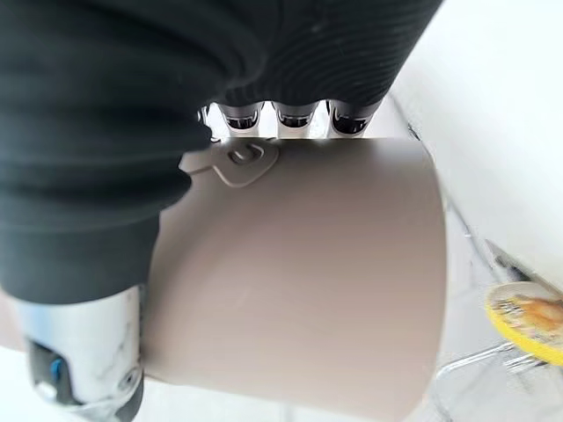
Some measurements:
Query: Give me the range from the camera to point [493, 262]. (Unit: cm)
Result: Roughly 49.3 centimeters
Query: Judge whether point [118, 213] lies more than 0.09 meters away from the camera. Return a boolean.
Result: False
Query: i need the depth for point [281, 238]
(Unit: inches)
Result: Roughly 3.2 inches
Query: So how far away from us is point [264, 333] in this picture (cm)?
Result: Roughly 7.7 centimeters
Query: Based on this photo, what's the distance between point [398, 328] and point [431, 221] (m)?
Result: Roughly 0.031 meters
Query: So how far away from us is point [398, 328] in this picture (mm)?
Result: Roughly 73 millimeters
